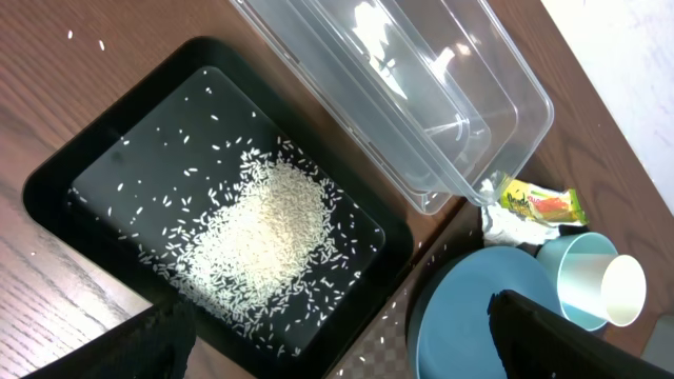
The real-world distance between the point at [467, 239] and the point at [246, 134] is approximately 10.8in.
The point at [411, 195] appears at a camera distance of 14.7in.
The point at [344, 131] and the point at [411, 195] sit about 4.0in from each other.
